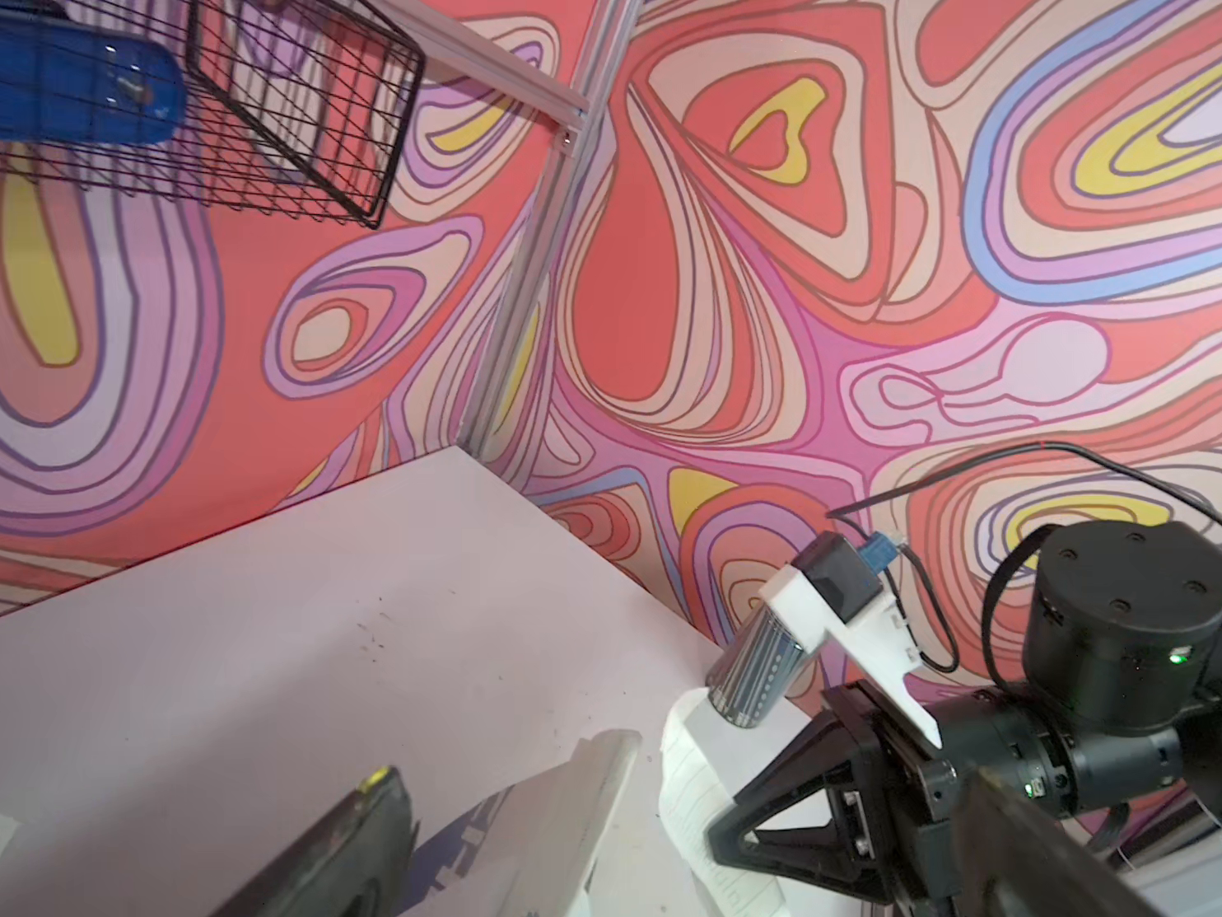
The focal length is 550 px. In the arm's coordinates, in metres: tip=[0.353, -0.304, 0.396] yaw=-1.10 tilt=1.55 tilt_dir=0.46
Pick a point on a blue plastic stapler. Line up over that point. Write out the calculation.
Blue plastic stapler: pixel (26, 82)
Spot straight below the gripper: below the picture
Offset right in the picture ≈ -0.249 m
Offset up in the picture ≈ 0.166 m
Picture right, in the arm's axes = (cos(yaw), sin(yaw)) = (cos(-1.10), sin(-1.10)) = (0.454, -0.891)
Picture up, in the arm's axes = (-sin(yaw), cos(yaw)) = (0.891, 0.454)
Move = offset right * picture right + offset up * picture up = -0.249 * (0.454, -0.891) + 0.166 * (0.891, 0.454) = (0.035, 0.297) m
Target = tip + move = (0.353, -0.304) + (0.035, 0.297) = (0.388, -0.007) m
Distance to move = sqrt(0.035^2 + 0.297^2) = 0.299 m
Already lined up (within 0.02 m)? 0.299 >= 0.02, so no
